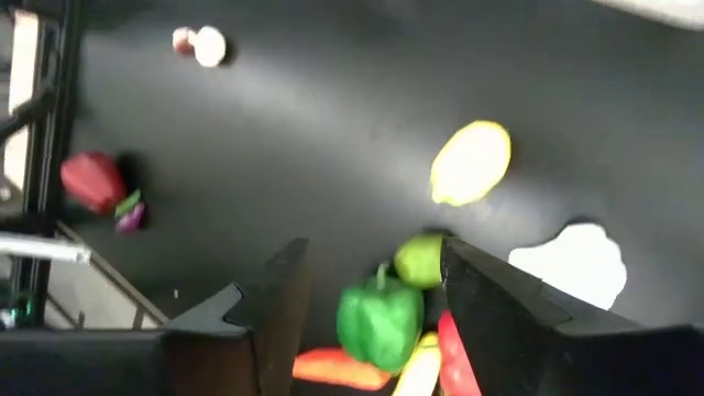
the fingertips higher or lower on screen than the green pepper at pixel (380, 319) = higher
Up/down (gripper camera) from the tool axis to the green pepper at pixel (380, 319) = down
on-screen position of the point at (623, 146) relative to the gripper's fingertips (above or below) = above
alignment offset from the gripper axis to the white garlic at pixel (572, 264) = 0.142 m to the right, 0.073 m down
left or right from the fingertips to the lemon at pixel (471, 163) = right
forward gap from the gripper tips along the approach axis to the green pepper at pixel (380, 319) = 0.144 m
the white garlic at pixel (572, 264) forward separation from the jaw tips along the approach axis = 0.116 m
